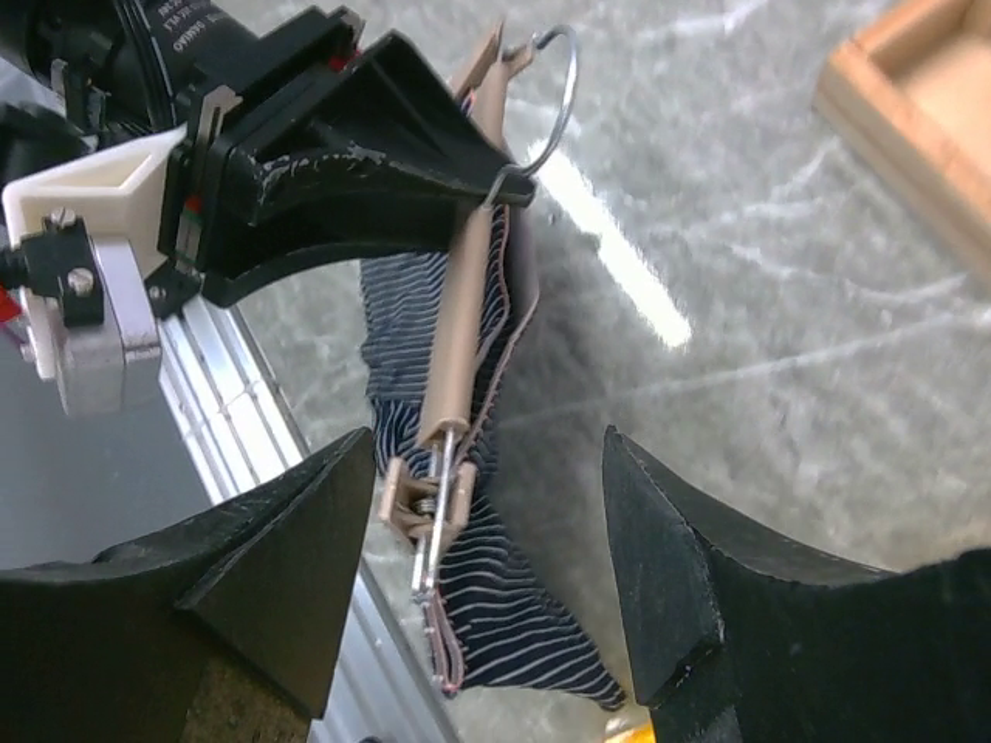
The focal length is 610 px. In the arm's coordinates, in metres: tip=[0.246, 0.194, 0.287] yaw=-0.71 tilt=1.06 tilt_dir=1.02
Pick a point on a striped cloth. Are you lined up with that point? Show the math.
Striped cloth: at (517, 635)
Spot straight below the gripper: (619, 461)
Offset right in the image: about -0.026 m
Offset up in the image: about -0.077 m
Image right, in the arm's axes = (cos(yaw), sin(yaw)) = (cos(-0.71), sin(-0.71)) = (0.758, -0.652)
Image up, in the arm's axes = (-sin(yaw), cos(yaw)) = (0.652, 0.758)
Move = offset right * image right + offset up * image up = -0.026 * (0.758, -0.652) + (-0.077) * (0.652, 0.758) = (-0.070, -0.041) m
New position = tip + move = (0.246, 0.194) + (-0.070, -0.041) = (0.176, 0.153) m
Length of the move = sqrt((-0.070)^2 + (-0.041)^2) = 0.081 m
Lined up (within 0.02 m)? 0.081 >= 0.02, so no
